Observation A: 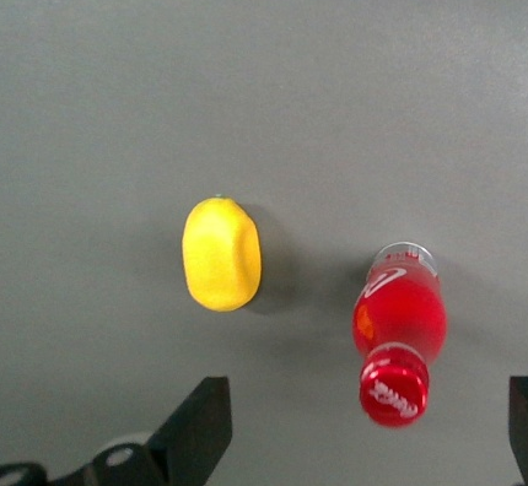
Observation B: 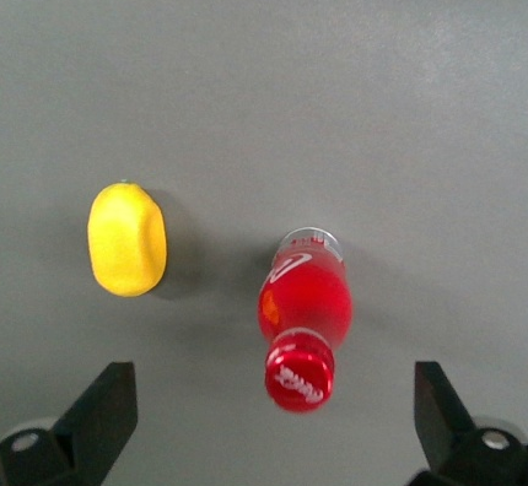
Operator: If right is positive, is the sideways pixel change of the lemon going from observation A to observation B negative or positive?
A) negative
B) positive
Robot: A
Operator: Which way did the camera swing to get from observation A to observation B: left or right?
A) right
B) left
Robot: A
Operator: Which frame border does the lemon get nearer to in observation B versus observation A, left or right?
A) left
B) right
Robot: A
